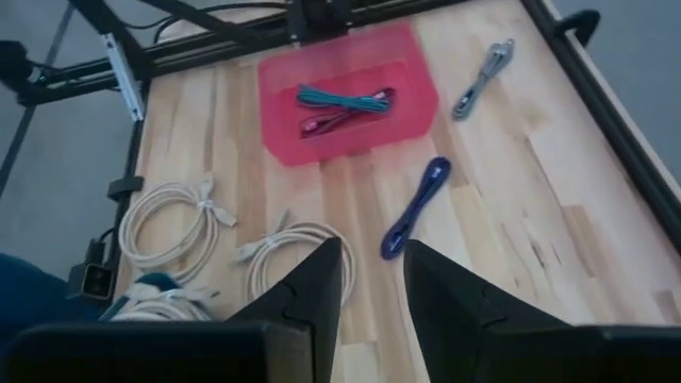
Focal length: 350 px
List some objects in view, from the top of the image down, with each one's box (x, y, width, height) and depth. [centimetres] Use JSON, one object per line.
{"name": "pink plastic tray", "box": [259, 23, 179, 143], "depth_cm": 60.5}
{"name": "teal cable bundle", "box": [297, 85, 94, 28], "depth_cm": 57.7}
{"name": "dark blue cable bundle", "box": [381, 157, 70, 103], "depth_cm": 48.8}
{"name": "white coiled cable", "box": [118, 173, 118, 112], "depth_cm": 51.5}
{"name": "white coiled cable", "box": [235, 211, 120, 95], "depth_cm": 47.2}
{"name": "white coiled cable", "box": [110, 283, 104, 38], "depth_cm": 38.0}

